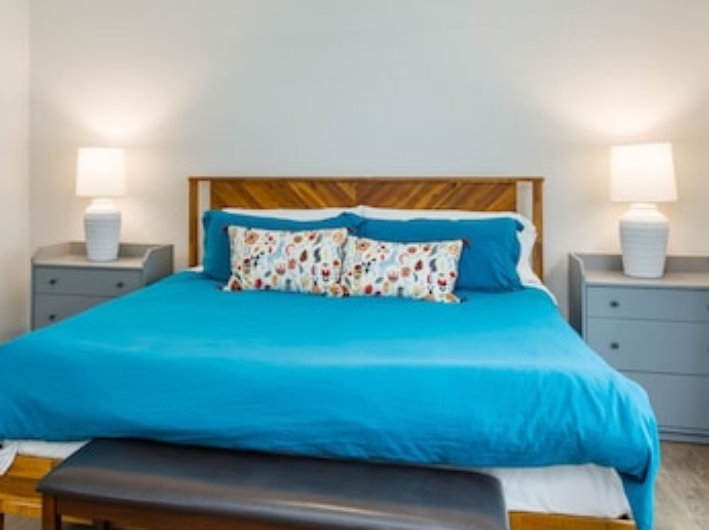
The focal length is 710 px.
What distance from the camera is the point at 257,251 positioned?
3327 mm

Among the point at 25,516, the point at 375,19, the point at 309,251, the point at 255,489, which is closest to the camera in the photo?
the point at 255,489

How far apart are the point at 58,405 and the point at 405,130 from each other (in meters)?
2.50

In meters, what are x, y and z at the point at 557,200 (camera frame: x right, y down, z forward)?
(1.07, -0.36, 3.94)

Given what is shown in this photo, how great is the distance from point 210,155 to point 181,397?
2306 millimetres

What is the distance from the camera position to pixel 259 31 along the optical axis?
397cm

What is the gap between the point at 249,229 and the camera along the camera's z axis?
349 cm

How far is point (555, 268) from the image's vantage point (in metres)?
4.01

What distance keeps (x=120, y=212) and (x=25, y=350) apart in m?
2.00

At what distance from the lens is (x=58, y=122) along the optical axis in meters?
4.15

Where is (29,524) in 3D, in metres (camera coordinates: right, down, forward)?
(-1.14, 0.91, 2.49)

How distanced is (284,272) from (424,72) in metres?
1.46

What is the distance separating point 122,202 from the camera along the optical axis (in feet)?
13.8

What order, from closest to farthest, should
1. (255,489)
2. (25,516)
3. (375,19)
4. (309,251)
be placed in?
(255,489), (25,516), (309,251), (375,19)

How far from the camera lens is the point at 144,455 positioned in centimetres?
198

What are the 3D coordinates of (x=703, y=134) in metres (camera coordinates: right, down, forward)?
(1.76, -0.68, 3.83)

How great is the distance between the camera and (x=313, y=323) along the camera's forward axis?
2625mm

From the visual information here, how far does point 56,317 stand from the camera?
150 inches

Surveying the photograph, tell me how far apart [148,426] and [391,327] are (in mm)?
930

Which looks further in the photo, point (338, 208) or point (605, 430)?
point (338, 208)

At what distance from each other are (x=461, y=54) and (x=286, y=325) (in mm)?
2074

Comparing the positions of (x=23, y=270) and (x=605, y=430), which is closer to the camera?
(x=605, y=430)

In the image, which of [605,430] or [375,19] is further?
[375,19]
